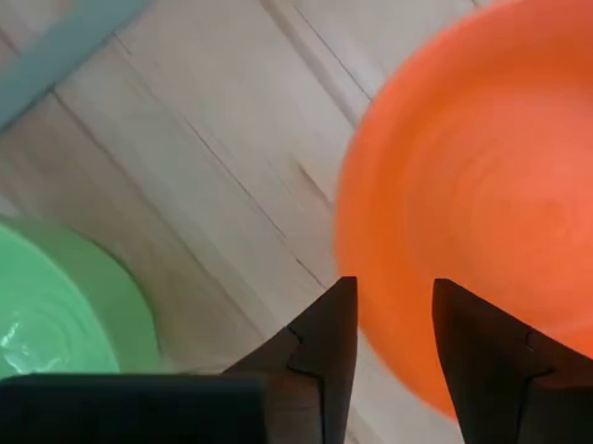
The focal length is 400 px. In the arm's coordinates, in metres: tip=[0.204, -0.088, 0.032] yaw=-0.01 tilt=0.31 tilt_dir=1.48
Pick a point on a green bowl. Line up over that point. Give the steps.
Green bowl: pixel (54, 312)
Going straight down, the gripper lands at: (384, 269)
Error right in the image ~ -0.127 m
Error up in the image ~ -0.019 m
Image right, in the arm's axes = (cos(yaw), sin(yaw)) = (cos(-0.01), sin(-0.01)) = (1.000, -0.010)
Image up, in the arm's axes = (-sin(yaw), cos(yaw)) = (0.010, 1.000)
Move = error right * image right + error up * image up = -0.127 * (1.000, -0.010) + (-0.019) * (0.010, 1.000) = (-0.127, -0.018) m
New position = tip + move = (0.204, -0.088) + (-0.127, -0.018) = (0.077, -0.106) m
Length of the move = sqrt((-0.127)**2 + (-0.018)**2) = 0.128 m
Lined up already (within 0.02 m)? 0.128 >= 0.02, so no
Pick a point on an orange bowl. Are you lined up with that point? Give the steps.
Orange bowl: pixel (546, 184)
Going straight down, the gripper lands at: (384, 269)
Error right in the image ~ 0.063 m
Error up in the image ~ 0.032 m
Image right, in the arm's axes = (cos(yaw), sin(yaw)) = (cos(-0.01), sin(-0.01)) = (1.000, -0.010)
Image up, in the arm's axes = (-sin(yaw), cos(yaw)) = (0.010, 1.000)
Move = error right * image right + error up * image up = 0.063 * (1.000, -0.010) + 0.032 * (0.010, 1.000) = (0.063, 0.031) m
New position = tip + move = (0.204, -0.088) + (0.063, 0.031) = (0.267, -0.057) m
Length of the move = sqrt(0.063**2 + 0.031**2) = 0.070 m
Lined up (within 0.02 m)? 0.070 >= 0.02, so no
